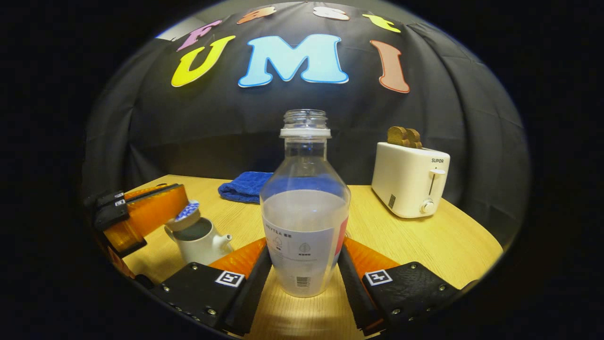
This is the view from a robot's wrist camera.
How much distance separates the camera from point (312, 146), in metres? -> 0.09
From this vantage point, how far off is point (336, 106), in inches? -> 15
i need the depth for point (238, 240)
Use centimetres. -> 20
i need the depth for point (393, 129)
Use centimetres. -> 29
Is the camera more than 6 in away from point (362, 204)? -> yes
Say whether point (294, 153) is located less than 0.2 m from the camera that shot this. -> yes
